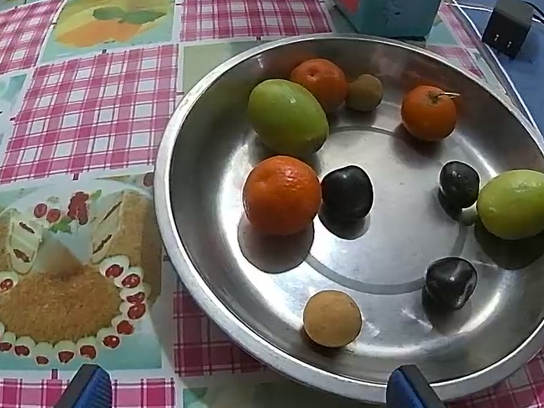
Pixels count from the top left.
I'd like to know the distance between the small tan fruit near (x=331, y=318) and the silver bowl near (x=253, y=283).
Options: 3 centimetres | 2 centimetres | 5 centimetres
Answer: 5 centimetres
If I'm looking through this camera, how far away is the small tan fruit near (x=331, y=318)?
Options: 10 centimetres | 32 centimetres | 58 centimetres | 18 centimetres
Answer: 18 centimetres
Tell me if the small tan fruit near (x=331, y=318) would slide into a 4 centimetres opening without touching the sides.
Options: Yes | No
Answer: Yes
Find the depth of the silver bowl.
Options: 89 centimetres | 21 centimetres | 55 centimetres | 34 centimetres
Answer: 21 centimetres
